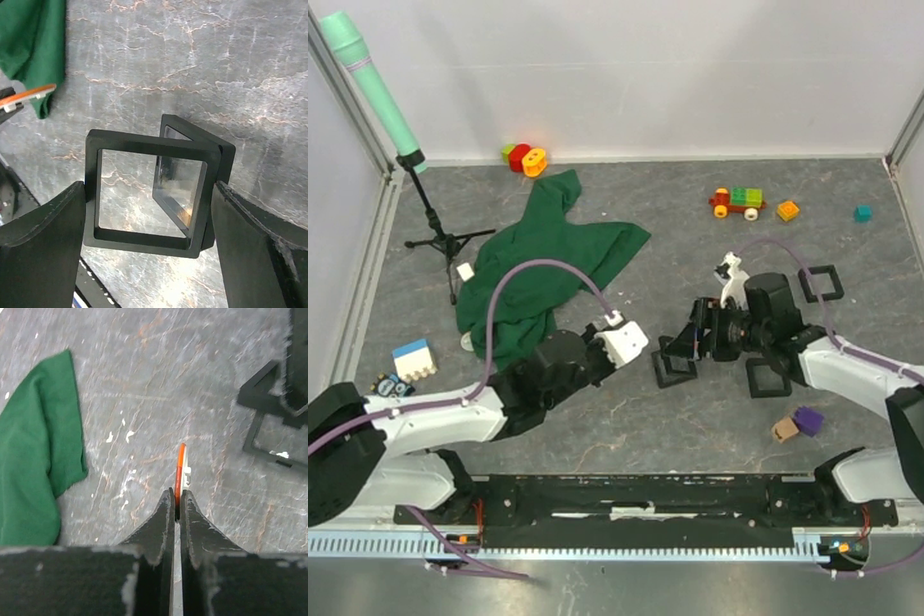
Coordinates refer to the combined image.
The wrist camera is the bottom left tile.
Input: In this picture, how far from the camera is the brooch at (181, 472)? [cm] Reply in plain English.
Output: The range from the camera to the brooch at (181, 472) is 13.8 centimeters.
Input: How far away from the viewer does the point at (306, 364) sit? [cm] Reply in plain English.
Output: Measured from the camera, the point at (306, 364) is 12.5 centimeters away.
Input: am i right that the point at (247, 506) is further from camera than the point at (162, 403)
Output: No
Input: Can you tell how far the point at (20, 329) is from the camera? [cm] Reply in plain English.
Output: The depth of the point at (20, 329) is 44.7 centimeters.
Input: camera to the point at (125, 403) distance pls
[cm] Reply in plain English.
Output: The z-distance from the camera to the point at (125, 403) is 31.1 centimeters.
